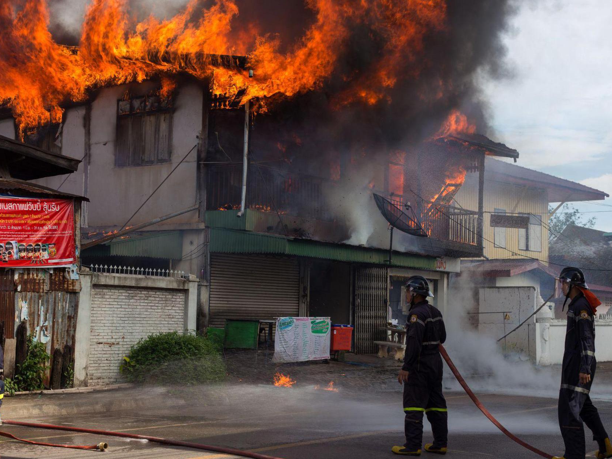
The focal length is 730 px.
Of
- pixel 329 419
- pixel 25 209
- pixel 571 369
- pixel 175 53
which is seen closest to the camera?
pixel 571 369

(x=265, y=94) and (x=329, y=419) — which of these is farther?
(x=265, y=94)

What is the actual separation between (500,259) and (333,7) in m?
16.8

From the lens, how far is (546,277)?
30.4 m

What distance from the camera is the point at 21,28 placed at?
1820cm

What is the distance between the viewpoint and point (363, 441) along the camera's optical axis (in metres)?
8.00

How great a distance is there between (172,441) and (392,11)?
1378cm

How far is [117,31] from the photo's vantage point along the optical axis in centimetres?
1825

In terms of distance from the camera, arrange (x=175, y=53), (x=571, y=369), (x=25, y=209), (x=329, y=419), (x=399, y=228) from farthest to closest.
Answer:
(x=399, y=228) > (x=175, y=53) > (x=25, y=209) > (x=329, y=419) > (x=571, y=369)

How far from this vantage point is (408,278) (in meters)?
24.0

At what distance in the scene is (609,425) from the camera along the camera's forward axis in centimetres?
955

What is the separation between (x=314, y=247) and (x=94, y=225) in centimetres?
628

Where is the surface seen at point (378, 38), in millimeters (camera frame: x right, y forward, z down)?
(1835, 18591, -4859)

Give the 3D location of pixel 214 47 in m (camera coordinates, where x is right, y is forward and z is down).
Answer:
(-2.34, 18.56, -4.63)

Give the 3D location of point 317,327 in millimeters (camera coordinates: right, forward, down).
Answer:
(278, 17221, 2317)

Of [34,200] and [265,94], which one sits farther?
[265,94]

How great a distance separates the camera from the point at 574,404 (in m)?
6.74

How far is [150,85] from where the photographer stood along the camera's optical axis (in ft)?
61.9

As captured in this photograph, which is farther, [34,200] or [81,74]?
[81,74]

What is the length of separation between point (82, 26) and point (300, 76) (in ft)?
18.5

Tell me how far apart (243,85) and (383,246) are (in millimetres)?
7118

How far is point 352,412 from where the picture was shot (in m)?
11.1

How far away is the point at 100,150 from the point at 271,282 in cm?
581
